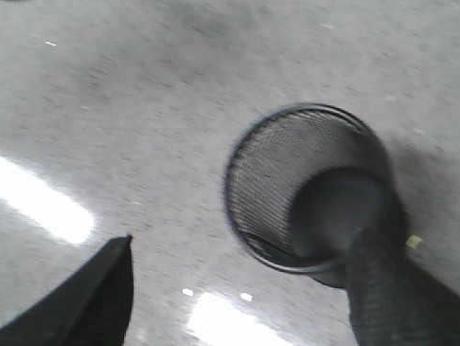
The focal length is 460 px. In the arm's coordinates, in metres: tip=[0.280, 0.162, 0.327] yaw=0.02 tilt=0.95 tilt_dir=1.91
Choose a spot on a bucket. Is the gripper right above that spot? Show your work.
Bucket: at (310, 190)
Where the gripper would land: (386, 345)
Error right in the picture ≈ -0.030 m
Error up in the picture ≈ 0.101 m
Picture right, in the arm's axes = (cos(yaw), sin(yaw)) = (cos(0.02), sin(0.02)) = (1.000, 0.020)
Picture up, in the arm's axes = (-sin(yaw), cos(yaw)) = (-0.020, 1.000)
Move = error right × picture right + error up × picture up = -0.030 × (1.000, 0.020) + 0.101 × (-0.020, 1.000) = (-0.032, 0.100) m
Target = tip + move = (0.280, 0.162) + (-0.032, 0.100) = (0.248, 0.262) m
Length of the move = √((-0.032)² + 0.100²) = 0.105 m
Lined up (within 0.02 m)? 0.105 ≥ 0.02, so no
